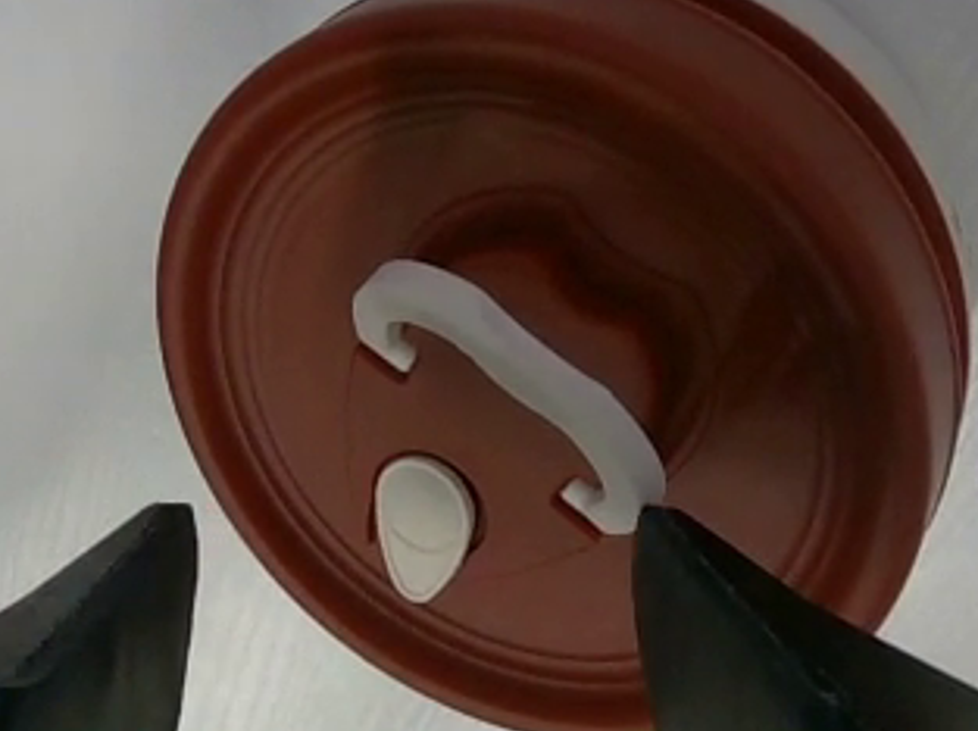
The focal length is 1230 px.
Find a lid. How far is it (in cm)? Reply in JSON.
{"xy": [554, 245], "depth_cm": 15.3}
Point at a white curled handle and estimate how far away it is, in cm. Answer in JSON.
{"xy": [407, 292], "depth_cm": 14.8}
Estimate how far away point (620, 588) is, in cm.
17.3
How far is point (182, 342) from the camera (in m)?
0.189
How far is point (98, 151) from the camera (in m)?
0.266
